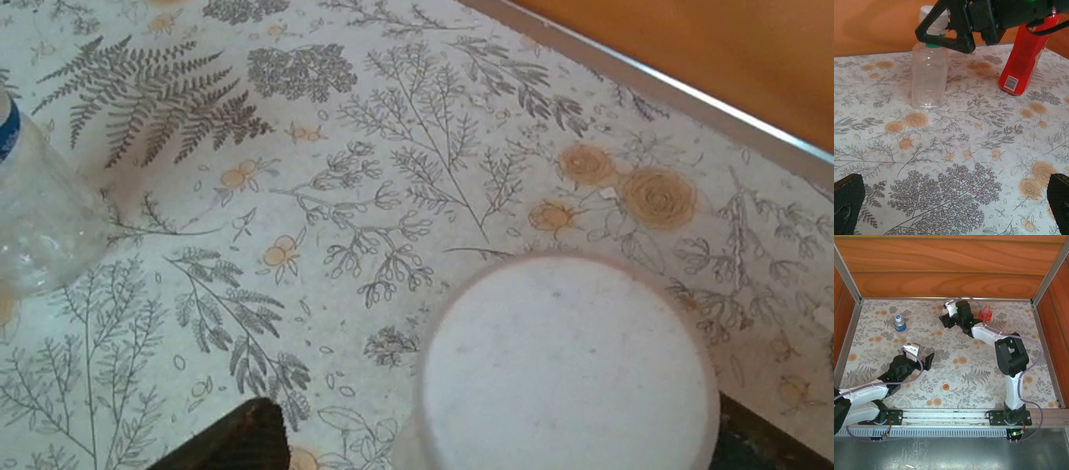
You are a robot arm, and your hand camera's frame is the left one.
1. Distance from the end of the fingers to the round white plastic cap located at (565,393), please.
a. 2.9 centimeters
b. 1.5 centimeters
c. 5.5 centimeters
a.
